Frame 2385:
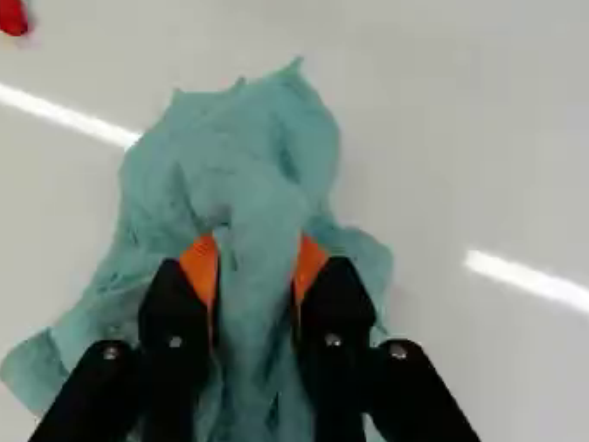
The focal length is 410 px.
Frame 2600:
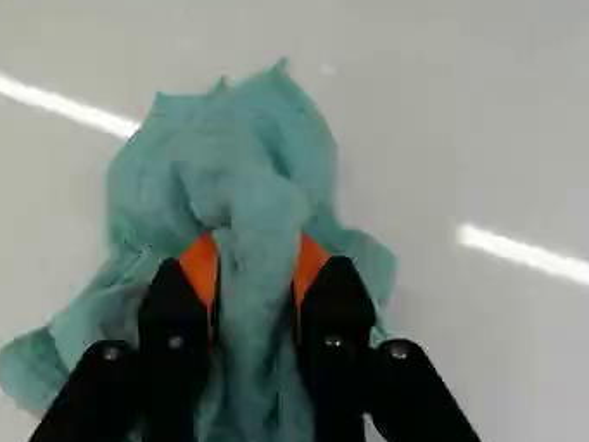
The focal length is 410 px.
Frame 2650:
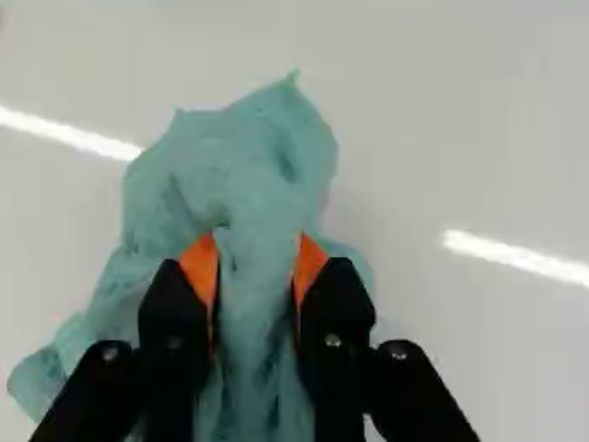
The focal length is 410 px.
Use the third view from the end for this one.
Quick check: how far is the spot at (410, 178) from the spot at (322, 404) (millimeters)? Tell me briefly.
Straight-line distance, the spot at (410, 178) to the spot at (322, 404): 157mm.
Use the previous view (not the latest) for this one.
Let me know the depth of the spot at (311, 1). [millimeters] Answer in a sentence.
Looking through the camera, the spot at (311, 1) is about 269mm away.
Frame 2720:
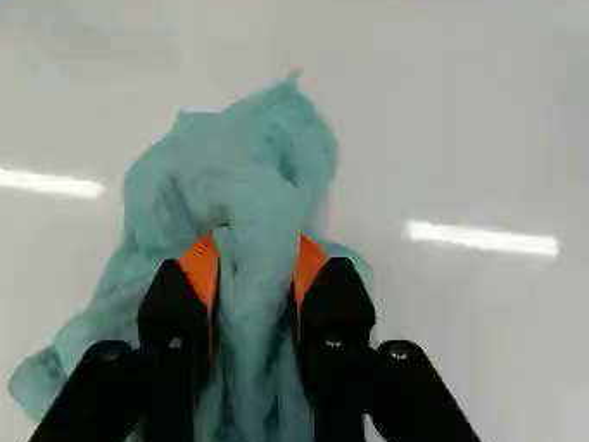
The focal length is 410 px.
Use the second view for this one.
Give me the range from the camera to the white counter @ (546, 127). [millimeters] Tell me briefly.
The camera is separated from the white counter @ (546, 127) by 253mm.
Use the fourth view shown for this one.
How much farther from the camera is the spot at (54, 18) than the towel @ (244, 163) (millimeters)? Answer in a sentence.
The spot at (54, 18) is more remote from the camera than the towel @ (244, 163) by 228mm.
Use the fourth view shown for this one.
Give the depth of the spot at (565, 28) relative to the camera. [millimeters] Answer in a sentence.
Looking through the camera, the spot at (565, 28) is about 424mm away.
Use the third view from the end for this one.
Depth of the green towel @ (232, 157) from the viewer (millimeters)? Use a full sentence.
The distance from the camera to the green towel @ (232, 157) comes out to 147mm.
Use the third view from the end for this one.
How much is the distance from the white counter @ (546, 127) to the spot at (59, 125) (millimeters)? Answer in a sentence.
The estimated distance from the spot at (59, 125) to the white counter @ (546, 127) is 286mm.
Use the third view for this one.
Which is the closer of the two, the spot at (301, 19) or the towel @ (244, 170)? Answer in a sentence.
Looking at the spot at (301, 19) and the towel @ (244, 170), the camera sits closer to the towel @ (244, 170).
